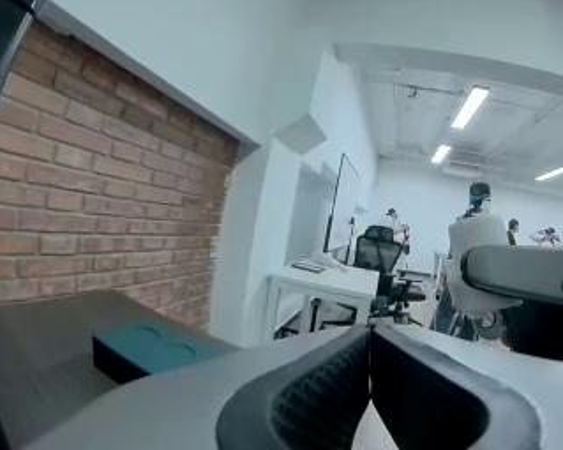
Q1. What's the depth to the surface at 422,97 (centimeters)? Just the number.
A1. 310

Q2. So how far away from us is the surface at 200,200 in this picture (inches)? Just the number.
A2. 50

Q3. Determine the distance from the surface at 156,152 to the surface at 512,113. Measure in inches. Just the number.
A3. 164

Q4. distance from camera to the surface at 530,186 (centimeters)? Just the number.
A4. 323

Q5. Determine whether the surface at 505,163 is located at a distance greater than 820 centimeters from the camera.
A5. no

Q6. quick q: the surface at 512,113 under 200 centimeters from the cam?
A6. no

